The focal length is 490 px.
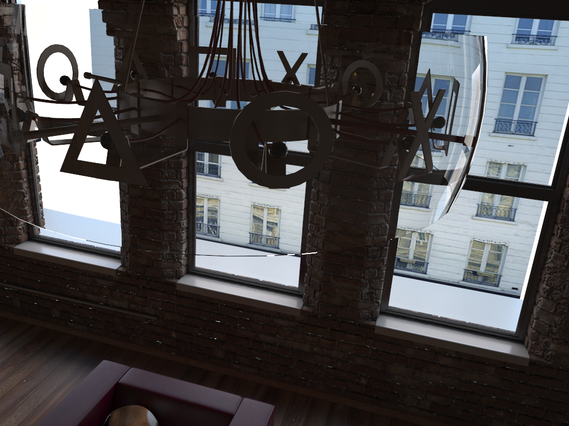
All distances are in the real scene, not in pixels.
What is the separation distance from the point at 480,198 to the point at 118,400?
2423 millimetres

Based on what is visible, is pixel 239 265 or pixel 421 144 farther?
pixel 239 265

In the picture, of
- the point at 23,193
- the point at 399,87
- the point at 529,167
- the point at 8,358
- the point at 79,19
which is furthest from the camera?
the point at 8,358

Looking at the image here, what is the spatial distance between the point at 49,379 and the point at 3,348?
586 millimetres

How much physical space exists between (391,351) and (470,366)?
19.7 inches

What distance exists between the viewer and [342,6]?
2714 mm

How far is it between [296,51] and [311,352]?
3.31 m

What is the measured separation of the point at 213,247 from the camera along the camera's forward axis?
52cm

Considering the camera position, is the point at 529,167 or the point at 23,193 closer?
the point at 23,193

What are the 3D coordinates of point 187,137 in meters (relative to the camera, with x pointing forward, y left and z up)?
(0.46, 0.09, 0.05)

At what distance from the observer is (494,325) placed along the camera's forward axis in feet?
10.6

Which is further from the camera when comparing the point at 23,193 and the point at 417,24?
the point at 417,24

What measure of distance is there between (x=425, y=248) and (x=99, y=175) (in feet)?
9.73

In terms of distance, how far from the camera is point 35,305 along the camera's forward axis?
13.5 feet

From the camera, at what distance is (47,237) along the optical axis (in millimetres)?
4095

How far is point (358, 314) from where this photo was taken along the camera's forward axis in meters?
3.31

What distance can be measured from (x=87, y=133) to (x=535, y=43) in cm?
284

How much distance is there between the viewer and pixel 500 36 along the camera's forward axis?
2.75 meters

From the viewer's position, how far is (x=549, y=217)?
2.92 metres

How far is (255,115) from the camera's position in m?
0.46

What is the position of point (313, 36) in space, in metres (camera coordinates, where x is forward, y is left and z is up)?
(0.46, -0.03, 0.14)

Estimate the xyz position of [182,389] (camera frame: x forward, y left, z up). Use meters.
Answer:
(2.73, 0.57, -1.10)

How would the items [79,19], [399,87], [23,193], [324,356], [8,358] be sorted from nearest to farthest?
[79,19]
[399,87]
[23,193]
[324,356]
[8,358]
